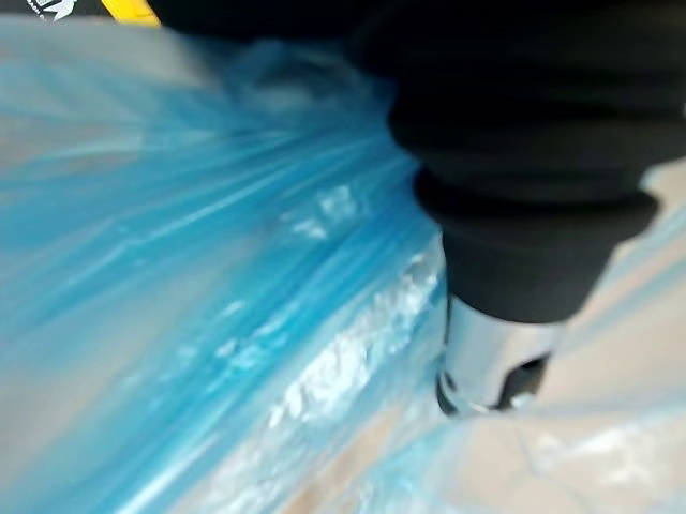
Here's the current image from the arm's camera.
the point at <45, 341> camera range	21.4 centimetres.
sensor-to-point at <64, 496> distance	19.7 centimetres.
